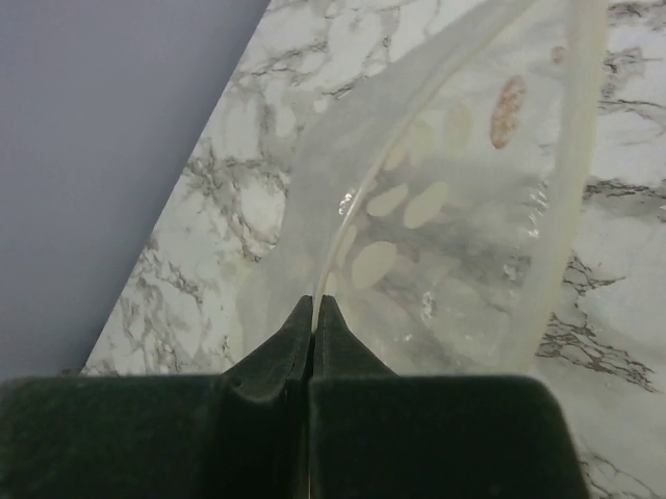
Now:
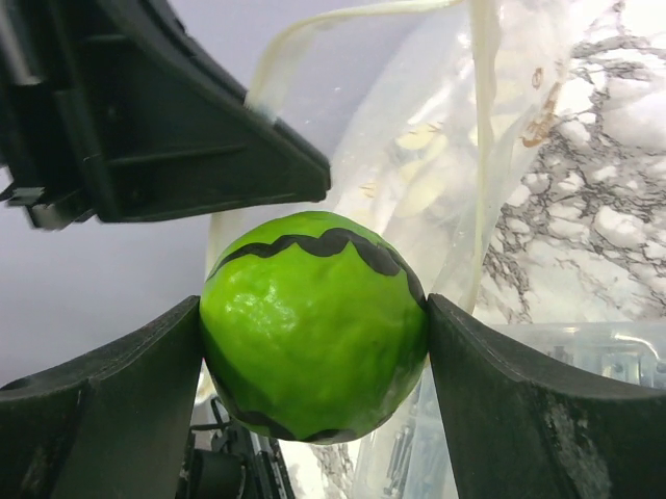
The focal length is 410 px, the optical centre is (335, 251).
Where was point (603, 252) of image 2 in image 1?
[386, 291]
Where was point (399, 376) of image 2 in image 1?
moved
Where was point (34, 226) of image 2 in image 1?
out of view
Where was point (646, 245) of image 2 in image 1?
[417, 285]
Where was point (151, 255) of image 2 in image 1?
out of view
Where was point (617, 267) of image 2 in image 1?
[398, 307]
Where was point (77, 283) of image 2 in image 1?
out of view
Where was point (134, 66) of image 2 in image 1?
out of view
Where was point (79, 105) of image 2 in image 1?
out of view
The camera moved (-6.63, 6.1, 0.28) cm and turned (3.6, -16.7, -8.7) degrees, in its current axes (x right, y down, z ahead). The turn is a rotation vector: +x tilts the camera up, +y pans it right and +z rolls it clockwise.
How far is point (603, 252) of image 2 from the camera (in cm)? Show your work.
Same point in image 1: (386, 291)
Lens distortion: small
Corrected for the turn = (386, 291) rotated by (-3.6, 16.7, 8.7) degrees = (507, 339)
Shift in x = 507 - 603 = -96 px
Pixels from centre = 507 - 335 = 172 px
Depth = (focal length * move right - pixels from centre * move ahead) / shift = (410 * (-6.63) - 172 * 0.28) / (-96) = (-2718.3 - 48.16) / (-96) = -2766.46 / (-96) = 28.8 cm
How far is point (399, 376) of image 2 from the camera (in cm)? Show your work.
Same point in image 1: it moved, so can't triangulate
Depth by eye: about 12.2 cm
